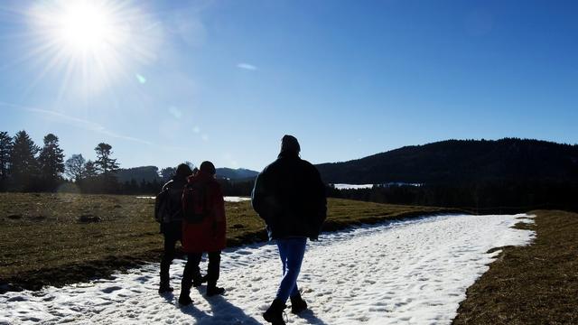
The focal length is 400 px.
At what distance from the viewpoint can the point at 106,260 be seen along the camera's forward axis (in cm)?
1246

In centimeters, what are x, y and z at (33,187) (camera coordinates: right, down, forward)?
(-4809, 468, 7600)

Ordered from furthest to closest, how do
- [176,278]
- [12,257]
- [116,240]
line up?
1. [116,240]
2. [12,257]
3. [176,278]

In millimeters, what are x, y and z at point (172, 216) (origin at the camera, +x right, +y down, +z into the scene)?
(-2717, 1248, 9367)

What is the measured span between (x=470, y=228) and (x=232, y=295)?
20150 millimetres

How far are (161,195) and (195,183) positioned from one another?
1.50 meters

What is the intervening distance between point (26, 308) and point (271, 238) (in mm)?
5415

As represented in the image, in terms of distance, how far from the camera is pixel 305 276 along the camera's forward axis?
10719 mm

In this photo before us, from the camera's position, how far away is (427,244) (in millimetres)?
17234

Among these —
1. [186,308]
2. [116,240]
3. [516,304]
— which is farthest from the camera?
[116,240]

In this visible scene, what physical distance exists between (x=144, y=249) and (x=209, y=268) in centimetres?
703

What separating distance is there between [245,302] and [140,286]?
3491 mm

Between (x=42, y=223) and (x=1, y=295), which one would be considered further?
(x=42, y=223)

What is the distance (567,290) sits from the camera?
703 centimetres

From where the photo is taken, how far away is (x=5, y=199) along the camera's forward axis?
40219mm

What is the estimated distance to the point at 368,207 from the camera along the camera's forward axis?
50438 mm

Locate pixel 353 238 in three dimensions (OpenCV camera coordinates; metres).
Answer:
(3.44, 4.07, 21.48)

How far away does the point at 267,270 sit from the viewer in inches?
485

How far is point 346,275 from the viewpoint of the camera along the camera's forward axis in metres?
10.7

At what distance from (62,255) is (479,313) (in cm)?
1344

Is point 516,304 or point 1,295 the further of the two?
point 1,295

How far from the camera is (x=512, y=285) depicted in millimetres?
7848

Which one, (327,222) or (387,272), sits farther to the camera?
(327,222)
